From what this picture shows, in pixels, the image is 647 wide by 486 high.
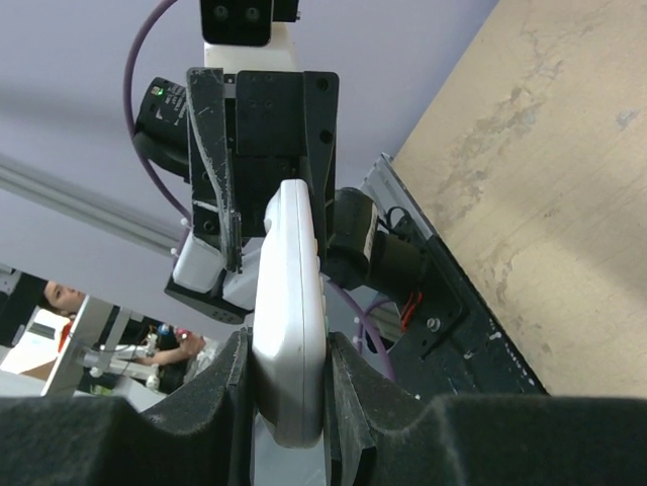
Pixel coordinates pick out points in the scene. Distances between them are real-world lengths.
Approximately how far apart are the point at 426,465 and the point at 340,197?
0.42 meters

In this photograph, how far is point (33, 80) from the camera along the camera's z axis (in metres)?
0.62

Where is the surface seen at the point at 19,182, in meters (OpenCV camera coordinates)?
(-0.490, -0.097, 0.675)

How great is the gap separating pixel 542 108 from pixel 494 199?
98 mm

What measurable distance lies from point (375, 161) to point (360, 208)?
0.33 m

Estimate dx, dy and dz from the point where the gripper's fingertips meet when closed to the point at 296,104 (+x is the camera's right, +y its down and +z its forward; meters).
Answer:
(-0.006, -0.110, 0.115)

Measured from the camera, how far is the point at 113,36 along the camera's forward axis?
0.59m

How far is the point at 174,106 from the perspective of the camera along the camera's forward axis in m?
0.32

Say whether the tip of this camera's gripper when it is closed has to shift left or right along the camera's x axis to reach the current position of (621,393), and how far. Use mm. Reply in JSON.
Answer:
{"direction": "right", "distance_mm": 190}

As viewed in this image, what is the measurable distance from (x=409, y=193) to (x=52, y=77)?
0.54 meters

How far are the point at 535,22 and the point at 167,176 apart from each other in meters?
0.55

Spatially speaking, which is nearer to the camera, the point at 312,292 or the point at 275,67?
the point at 312,292

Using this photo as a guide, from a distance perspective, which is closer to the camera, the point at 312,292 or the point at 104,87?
the point at 312,292

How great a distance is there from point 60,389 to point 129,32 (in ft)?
3.04

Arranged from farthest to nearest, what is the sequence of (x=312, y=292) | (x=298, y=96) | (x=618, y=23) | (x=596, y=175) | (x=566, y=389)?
(x=618, y=23)
(x=596, y=175)
(x=566, y=389)
(x=298, y=96)
(x=312, y=292)

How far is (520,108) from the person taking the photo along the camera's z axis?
18.61 inches

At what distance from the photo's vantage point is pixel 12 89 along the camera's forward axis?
619 mm

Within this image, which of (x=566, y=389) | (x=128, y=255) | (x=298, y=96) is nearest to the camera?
(x=298, y=96)

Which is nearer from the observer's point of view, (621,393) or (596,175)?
(621,393)

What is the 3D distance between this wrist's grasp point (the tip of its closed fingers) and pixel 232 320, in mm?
496

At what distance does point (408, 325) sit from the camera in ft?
1.56

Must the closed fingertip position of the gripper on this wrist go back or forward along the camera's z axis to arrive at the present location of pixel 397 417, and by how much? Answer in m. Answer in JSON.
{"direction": "back", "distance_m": 0.114}

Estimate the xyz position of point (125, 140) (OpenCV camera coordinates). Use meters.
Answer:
(-0.308, -0.160, 0.666)

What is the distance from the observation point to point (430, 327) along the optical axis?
0.44 meters

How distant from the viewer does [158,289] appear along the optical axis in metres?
0.91

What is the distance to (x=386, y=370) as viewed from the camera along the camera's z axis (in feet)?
1.54

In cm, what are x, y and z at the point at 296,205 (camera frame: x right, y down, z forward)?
(-1.1, -1.6, 18.2)
